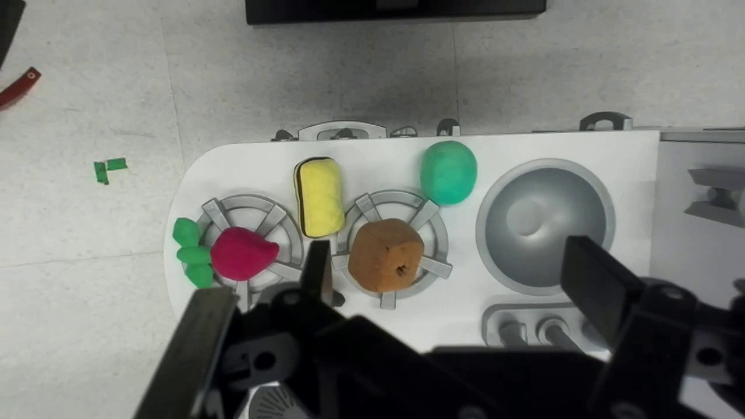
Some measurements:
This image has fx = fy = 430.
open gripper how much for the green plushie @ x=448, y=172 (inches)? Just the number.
2.5
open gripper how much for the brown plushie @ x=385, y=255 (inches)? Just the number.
3.2
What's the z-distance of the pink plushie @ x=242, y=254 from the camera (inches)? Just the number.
18.9
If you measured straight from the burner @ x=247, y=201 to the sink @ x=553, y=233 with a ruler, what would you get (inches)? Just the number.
14.9
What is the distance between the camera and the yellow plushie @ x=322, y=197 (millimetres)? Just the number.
475
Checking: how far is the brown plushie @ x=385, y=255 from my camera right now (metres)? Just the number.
0.460
